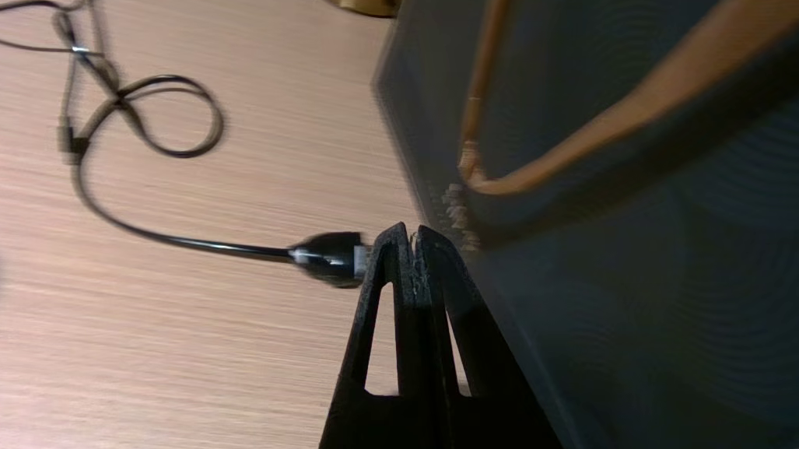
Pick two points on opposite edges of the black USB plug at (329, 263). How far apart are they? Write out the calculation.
True size ≈ 2.9 cm
Edges: (329, 233), (329, 283)
Size in the image = 283 − 233 = 50 px
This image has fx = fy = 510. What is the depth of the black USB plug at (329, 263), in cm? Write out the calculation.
Distance = focal length × true size ÷ size in the image = 510 × 2.9 ÷ 50 = 29.6 cm
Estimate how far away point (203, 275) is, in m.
0.280
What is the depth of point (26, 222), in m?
0.272
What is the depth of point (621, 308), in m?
0.185
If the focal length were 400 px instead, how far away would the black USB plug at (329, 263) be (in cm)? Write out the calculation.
Distance = focal length × true size ÷ size in the image = 400 × 2.9 ÷ 50 = 23.2 cm
